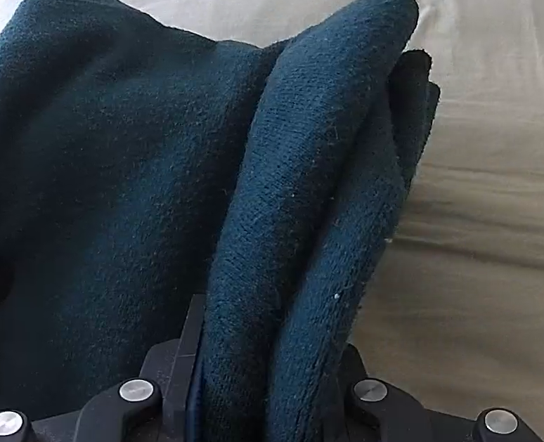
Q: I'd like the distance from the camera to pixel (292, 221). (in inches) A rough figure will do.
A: roughly 4 inches
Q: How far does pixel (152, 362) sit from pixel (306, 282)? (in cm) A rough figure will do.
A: roughly 4 centimeters
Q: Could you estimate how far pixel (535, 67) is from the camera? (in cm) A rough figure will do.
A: roughly 22 centimeters
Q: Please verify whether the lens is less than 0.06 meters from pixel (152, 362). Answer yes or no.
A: no
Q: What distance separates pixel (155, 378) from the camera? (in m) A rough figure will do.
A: roughly 0.09 meters
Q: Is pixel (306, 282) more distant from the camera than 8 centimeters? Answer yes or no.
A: yes
